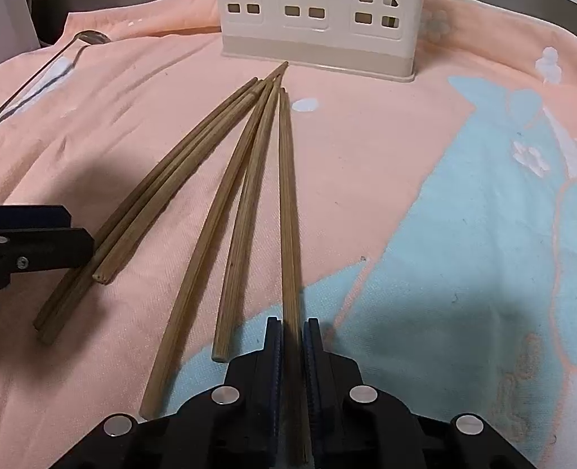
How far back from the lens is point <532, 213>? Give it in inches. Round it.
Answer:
6 in
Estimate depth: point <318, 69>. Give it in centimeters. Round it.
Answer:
28 cm
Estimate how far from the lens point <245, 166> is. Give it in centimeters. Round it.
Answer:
19 cm
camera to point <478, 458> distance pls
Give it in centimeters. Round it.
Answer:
5 cm
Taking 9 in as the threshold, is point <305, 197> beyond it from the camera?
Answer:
nope
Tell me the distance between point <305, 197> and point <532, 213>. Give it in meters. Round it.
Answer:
0.13 m
